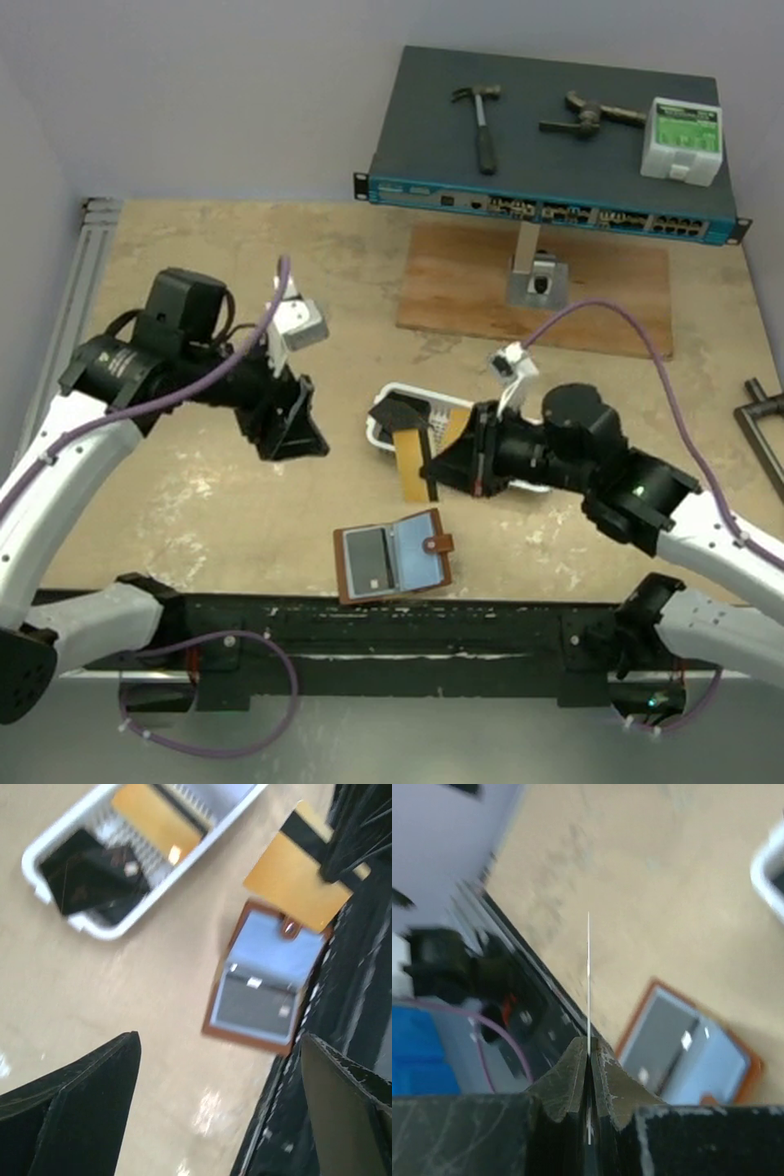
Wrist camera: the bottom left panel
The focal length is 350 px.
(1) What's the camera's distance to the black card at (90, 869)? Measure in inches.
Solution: about 13.1 inches
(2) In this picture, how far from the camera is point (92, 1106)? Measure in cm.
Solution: about 10.0 centimeters
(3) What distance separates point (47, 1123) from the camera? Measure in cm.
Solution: about 7.7 centimeters
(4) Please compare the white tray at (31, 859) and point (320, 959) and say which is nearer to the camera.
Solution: the white tray at (31, 859)
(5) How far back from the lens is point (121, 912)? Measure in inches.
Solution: about 13.2 inches
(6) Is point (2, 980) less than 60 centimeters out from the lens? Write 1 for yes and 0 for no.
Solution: 1
